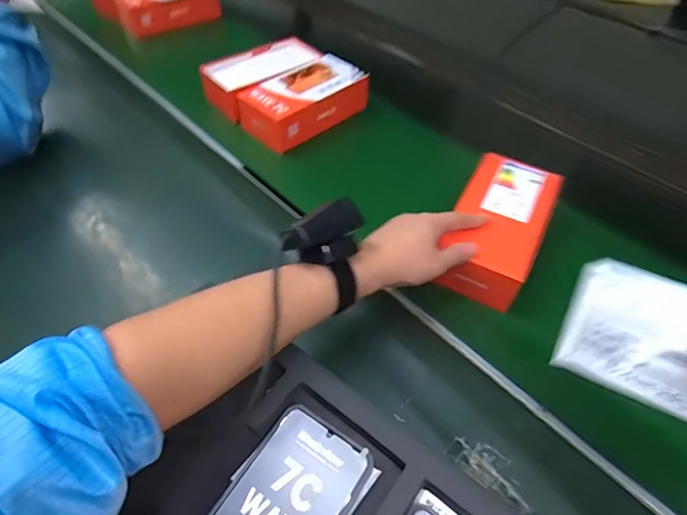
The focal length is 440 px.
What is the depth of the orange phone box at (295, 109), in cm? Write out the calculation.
Opposite edges: (245, 131), (363, 72)
True size ≈ 20.1 cm
Apparent size = √((363 - 245)² + (131 - 72)²) = 132 px
Depth = focal length × true size / apparent size = 440 × 20.1 / 132 = 67.0 cm
